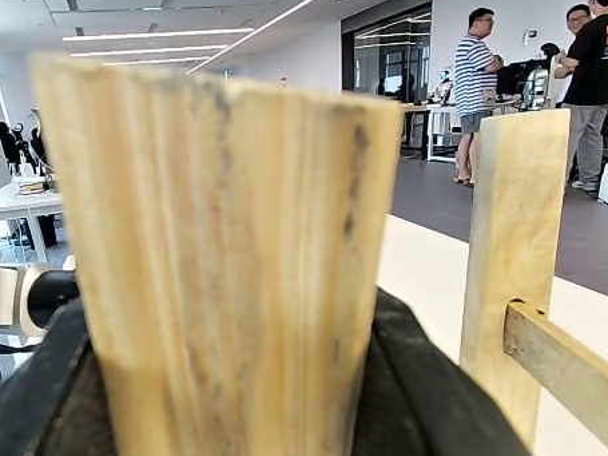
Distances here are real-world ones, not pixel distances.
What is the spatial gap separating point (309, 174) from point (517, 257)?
0.181 metres

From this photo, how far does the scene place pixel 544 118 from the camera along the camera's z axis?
194mm

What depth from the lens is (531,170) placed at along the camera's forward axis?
0.198 m

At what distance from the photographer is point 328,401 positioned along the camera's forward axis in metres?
0.068

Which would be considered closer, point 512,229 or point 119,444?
point 119,444

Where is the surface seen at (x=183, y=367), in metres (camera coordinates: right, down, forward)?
(-0.019, 0.022, 0.061)

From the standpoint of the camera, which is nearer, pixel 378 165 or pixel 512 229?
pixel 378 165

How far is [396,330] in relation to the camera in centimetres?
7.0

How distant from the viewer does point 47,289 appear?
319 mm

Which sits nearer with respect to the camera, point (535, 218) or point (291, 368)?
point (291, 368)

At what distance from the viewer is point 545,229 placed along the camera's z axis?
0.208 metres

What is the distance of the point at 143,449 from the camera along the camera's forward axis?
0.065 metres

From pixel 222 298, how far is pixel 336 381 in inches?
0.94

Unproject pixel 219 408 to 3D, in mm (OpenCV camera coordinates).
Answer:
(-14, 29, 64)

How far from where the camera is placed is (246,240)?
0.191 feet

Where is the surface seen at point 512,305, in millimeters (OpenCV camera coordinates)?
(99, 38, 209)

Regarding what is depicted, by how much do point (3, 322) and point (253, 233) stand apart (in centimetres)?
35.4

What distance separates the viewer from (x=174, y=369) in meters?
0.061

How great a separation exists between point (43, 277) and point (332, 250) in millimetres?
352
